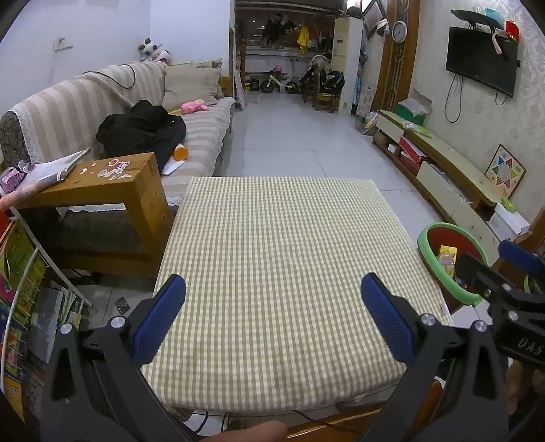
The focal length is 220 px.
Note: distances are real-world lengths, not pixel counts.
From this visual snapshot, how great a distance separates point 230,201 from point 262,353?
34.9 cm

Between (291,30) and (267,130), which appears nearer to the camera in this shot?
(267,130)

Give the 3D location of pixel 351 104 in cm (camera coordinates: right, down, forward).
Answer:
(126.5, -185.0, 293.2)

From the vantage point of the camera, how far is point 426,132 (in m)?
1.416

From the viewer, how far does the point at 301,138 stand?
2.039 m

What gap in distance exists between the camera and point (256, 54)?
11.720 feet

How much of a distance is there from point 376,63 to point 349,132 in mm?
1252

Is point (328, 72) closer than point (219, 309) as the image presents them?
No

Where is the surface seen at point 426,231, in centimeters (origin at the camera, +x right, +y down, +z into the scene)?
(36.9, 2.8, 42.4)

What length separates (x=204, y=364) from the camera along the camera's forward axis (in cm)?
24.3

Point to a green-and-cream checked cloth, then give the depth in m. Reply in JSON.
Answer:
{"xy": [276, 268], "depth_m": 0.378}

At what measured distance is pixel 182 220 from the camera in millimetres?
449

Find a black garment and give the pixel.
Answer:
[142,129]

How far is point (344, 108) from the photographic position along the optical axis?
2968 mm

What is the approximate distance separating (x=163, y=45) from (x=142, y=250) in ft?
6.718

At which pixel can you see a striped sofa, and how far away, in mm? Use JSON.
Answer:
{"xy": [111, 100], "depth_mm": 732}

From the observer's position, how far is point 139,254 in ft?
1.917

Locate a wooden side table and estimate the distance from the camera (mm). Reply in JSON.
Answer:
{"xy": [111, 180], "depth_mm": 308}

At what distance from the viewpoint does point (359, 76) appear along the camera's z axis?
261.1 cm

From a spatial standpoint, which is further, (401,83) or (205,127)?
(401,83)

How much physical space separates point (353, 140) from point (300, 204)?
2.000 metres
